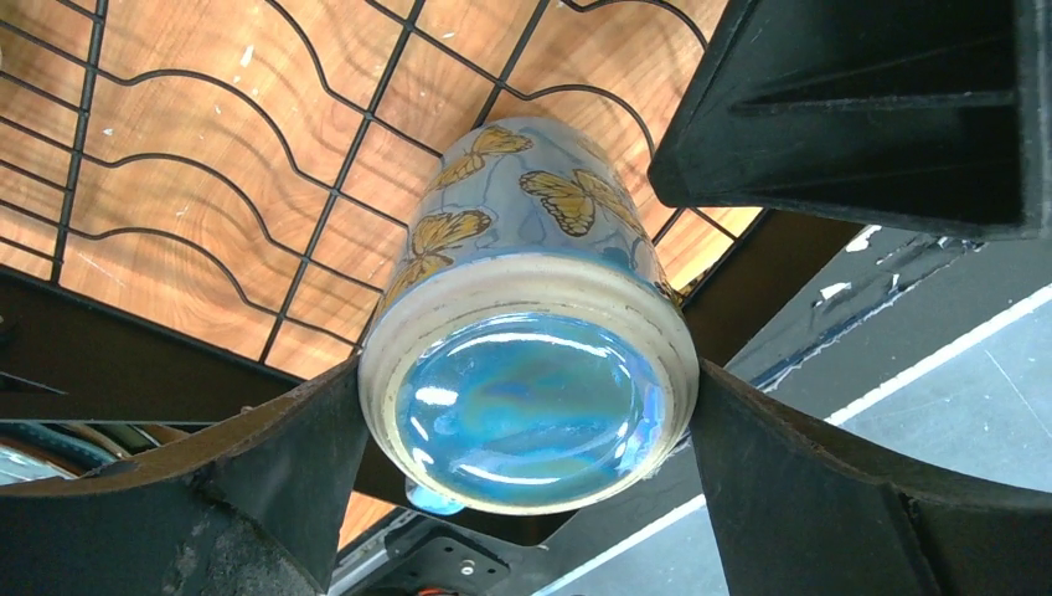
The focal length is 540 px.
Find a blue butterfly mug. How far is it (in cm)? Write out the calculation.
Location: (527, 371)
Opposite edges: (360, 395), (656, 261)
Span in pixels = √((656 - 360)² + (395 - 261)²) = 325 px
Real span ≈ 7.6 cm
Distance from the camera = focal length × real span / span in pixels = 540 × 7.6 / 325 = 12.6 cm
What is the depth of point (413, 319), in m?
0.114
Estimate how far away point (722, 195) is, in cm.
12.7
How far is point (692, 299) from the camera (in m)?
0.253
